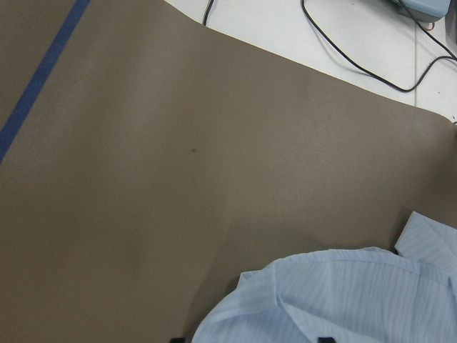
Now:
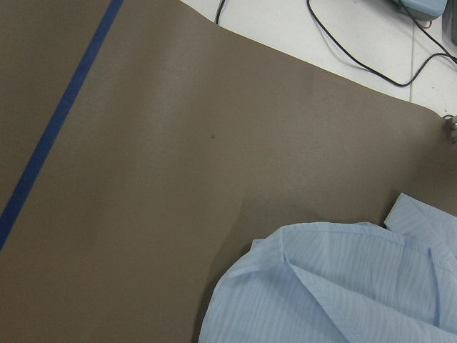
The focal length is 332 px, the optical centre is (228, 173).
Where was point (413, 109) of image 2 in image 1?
[421, 115]
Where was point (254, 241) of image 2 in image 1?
[242, 274]
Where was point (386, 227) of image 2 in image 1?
[397, 252]
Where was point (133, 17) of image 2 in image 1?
[103, 15]
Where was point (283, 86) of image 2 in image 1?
[276, 91]
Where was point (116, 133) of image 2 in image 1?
[77, 148]
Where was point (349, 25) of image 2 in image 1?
[347, 27]
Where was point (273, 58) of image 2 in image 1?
[263, 61]
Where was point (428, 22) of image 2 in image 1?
[430, 24]
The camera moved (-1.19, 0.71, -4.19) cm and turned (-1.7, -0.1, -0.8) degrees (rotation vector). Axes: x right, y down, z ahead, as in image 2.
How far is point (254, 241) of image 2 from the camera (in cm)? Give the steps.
Same point in image 1: (242, 274)
Lens distortion: small
Without the rotation = (242, 274) rotated by (1.7, 0.1, 0.8) degrees = (241, 264)
Shift in y = 264 - 241 = 23 px
Pixels from centre = 264 - 173 = 91 px
Depth = (focal length × move down - pixels from centre × move ahead) / shift = (332 × 0.71 - 91 × (-4.19)) / 23 = (235.72 - (-381.29)) / 23 = 617.01 / 23 = 26.8 cm
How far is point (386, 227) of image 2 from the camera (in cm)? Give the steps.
Same point in image 1: (397, 252)
Lens distortion: small
Without the rotation = (397, 252) rotated by (1.7, 0.1, 0.8) degrees = (396, 244)
Shift in y = 244 - 227 = 17 px
Pixels from centre = 244 - 173 = 71 px
Depth = (focal length × move down - pixels from centre × move ahead) / shift = (332 × 0.71 - 71 × (-4.19)) / 17 = (235.72 - (-297.49)) / 17 = 533.21 / 17 = 31.4 cm
